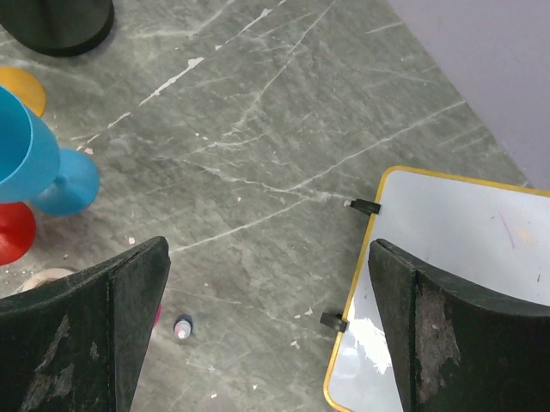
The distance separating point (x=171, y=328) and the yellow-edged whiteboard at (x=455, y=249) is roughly 13.2 inches.
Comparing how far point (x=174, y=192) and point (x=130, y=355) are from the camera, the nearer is point (x=130, y=355).
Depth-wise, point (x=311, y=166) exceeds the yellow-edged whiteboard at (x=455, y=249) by 2.3 inches.
